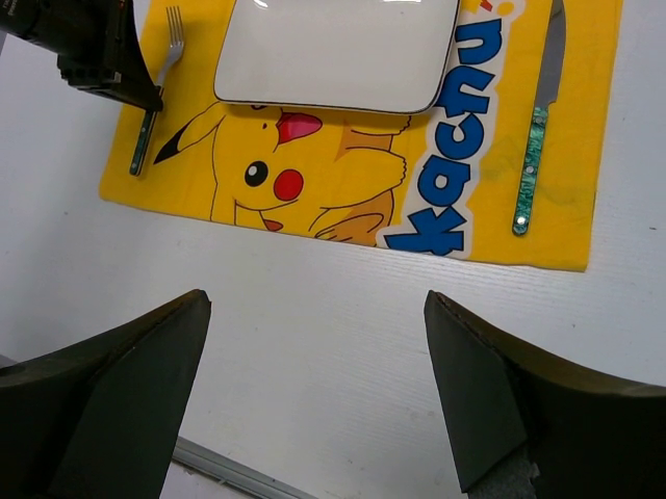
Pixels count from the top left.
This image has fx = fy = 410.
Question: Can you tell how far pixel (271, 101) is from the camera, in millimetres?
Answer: 421 mm

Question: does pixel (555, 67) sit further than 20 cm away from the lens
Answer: Yes

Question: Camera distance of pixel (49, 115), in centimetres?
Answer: 59.1 cm

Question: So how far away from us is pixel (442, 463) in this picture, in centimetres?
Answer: 34.6 cm

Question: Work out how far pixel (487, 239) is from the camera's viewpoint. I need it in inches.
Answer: 14.1 in

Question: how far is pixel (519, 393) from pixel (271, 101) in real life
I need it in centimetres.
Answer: 40.4 cm

